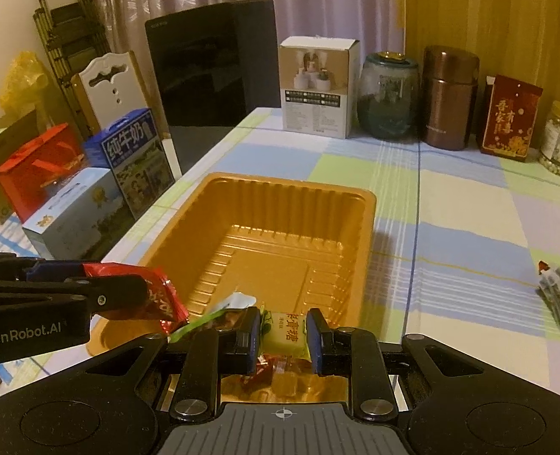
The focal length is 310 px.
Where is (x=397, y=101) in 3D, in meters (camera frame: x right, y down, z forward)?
(0.218, -0.235, 0.528)

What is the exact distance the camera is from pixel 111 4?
4.858 ft

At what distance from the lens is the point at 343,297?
0.914ft

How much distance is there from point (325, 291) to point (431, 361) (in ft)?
0.856

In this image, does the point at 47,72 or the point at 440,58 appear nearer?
the point at 440,58

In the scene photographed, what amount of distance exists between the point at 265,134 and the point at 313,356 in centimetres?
57.9

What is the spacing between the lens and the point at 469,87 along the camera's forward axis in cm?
46.4

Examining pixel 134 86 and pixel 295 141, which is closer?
pixel 295 141

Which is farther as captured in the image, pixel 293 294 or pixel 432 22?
pixel 432 22

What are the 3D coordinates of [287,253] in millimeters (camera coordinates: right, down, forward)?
(9, 31, 376)

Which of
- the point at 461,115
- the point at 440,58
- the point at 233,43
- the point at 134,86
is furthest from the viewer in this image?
the point at 134,86

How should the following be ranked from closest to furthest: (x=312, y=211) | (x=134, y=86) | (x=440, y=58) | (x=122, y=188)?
1. (x=312, y=211)
2. (x=440, y=58)
3. (x=122, y=188)
4. (x=134, y=86)

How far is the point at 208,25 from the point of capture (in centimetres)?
70.6

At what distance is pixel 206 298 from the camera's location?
1.084ft

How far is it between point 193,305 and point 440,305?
0.265 meters

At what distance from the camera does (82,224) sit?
2.278 ft

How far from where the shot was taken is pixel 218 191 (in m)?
0.396

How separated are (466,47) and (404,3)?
15.3 centimetres

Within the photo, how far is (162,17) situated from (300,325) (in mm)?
945

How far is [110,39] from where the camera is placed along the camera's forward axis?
1.682 metres

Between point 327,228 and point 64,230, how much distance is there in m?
0.635

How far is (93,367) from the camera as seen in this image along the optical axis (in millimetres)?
64

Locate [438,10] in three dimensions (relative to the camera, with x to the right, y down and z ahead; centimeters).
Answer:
(31.0, -43.2, 45.8)
